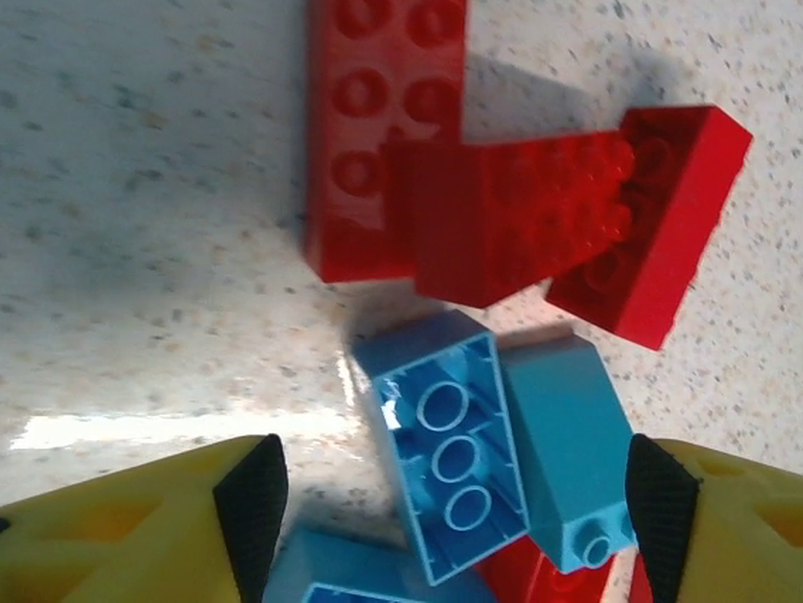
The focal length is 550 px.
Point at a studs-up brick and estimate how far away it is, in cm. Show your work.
Location: (385, 36)
Opposite edges: (307, 123), (459, 129)
Size in pixels = sqrt((459 - 307)**2 + (129 - 123)**2) = 152 px
Physical size ~ 3.3 cm
Depth = focal length * physical size / size in pixels = 550 * 3.3 / 152 = 11.9 cm
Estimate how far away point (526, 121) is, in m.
0.15
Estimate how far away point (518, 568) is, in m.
0.16
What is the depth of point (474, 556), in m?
0.14
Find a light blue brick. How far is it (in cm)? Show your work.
Location: (570, 425)
Opposite edges: (555, 340), (596, 567)
Size in pixels = sqrt((596 - 555)**2 + (567 - 340)**2) = 231 px
Physical size ~ 6.1 cm
Depth = focal length * physical size / size in pixels = 550 * 6.1 / 231 = 14.5 cm
